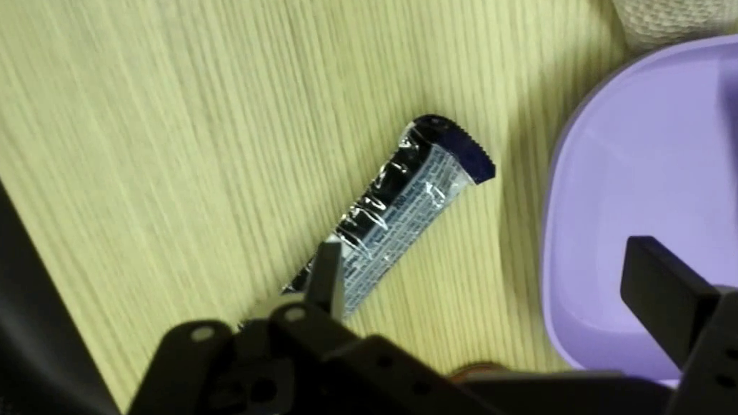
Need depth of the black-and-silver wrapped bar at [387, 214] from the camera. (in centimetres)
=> Depth: 24.4 centimeters.
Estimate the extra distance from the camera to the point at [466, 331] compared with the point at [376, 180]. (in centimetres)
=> I'd say 5.6 centimeters.
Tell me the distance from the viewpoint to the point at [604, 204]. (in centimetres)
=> The depth is 26.9 centimeters.
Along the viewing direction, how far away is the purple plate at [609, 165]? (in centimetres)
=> I'd say 26.0 centimeters.
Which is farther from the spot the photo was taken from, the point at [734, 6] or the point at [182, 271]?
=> the point at [182, 271]
